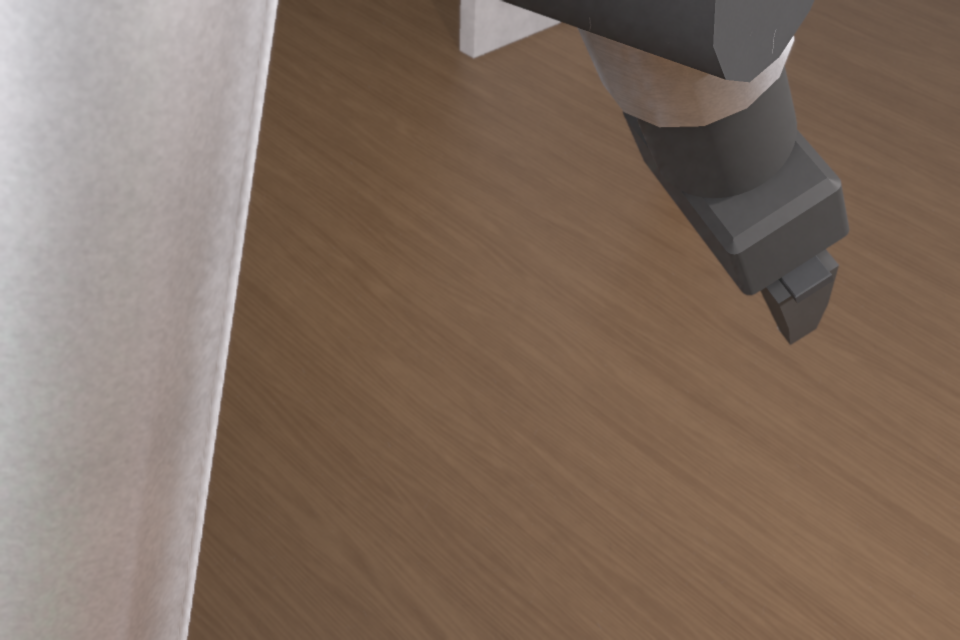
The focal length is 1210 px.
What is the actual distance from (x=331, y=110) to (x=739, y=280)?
7.000 feet

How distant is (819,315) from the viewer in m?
0.504

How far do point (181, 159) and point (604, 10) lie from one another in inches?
7.01

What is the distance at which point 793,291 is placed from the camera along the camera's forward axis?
44.1cm

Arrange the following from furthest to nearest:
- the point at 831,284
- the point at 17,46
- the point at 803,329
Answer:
1. the point at 803,329
2. the point at 831,284
3. the point at 17,46

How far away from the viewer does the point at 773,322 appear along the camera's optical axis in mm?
2005

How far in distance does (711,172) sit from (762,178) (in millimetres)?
21

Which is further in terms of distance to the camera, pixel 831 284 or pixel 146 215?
pixel 831 284

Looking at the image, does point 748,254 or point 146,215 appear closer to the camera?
point 146,215

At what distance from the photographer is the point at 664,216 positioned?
223.1cm

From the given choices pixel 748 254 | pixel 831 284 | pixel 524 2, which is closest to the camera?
pixel 524 2

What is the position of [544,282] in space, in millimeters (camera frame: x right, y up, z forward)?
(110, 64, 2070)

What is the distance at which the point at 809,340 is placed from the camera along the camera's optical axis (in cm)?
197.3

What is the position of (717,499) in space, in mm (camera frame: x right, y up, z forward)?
(334, -252, 1702)

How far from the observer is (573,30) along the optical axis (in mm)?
2795

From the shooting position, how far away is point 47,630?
0.174 meters

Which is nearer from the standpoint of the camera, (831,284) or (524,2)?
(524,2)

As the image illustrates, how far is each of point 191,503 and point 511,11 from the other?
2.594 m

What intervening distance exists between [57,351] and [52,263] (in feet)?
0.040

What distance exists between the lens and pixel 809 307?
0.477 m

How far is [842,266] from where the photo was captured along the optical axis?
212.9cm

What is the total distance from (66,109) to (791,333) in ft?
1.336

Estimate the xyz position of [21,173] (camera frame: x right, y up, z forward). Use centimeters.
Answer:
(-5.4, 1.7, 14.3)
